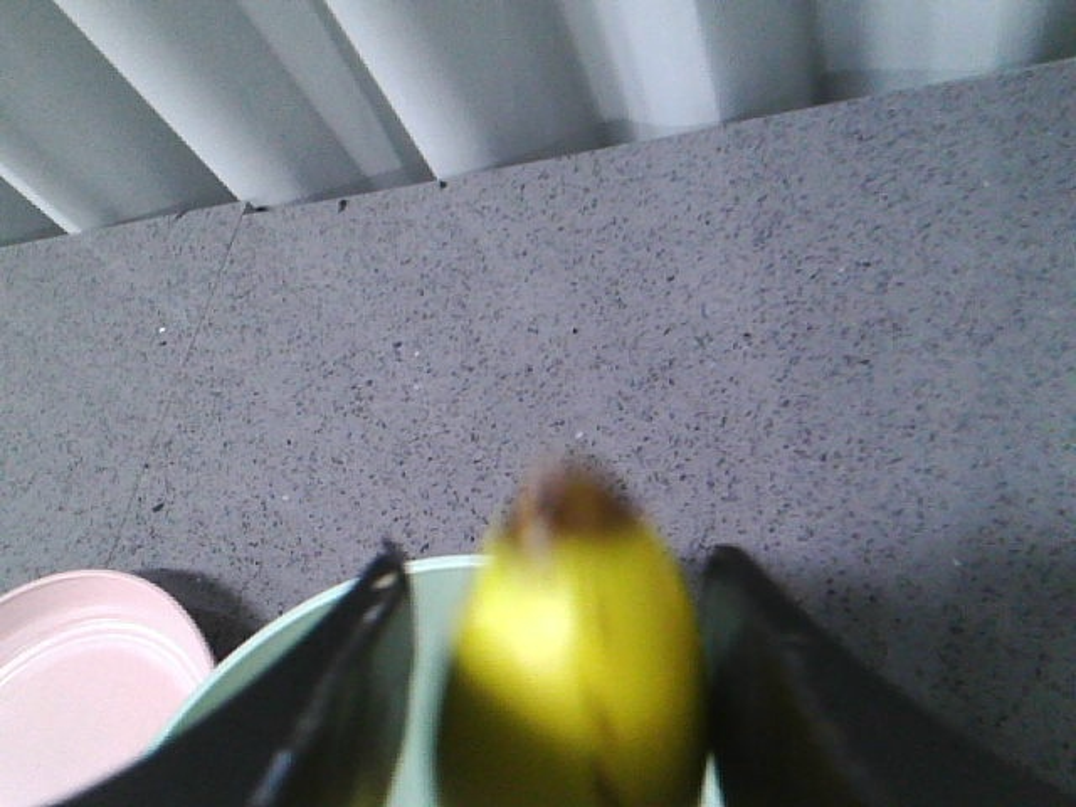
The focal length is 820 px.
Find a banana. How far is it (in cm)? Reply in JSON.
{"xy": [574, 706], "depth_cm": 8.4}
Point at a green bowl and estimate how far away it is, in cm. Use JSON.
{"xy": [439, 580], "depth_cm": 22.0}
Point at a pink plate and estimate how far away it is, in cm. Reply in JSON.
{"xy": [103, 654], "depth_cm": 34.6}
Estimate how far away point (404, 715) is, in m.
0.112
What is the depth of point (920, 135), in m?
0.361
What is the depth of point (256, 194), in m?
0.502
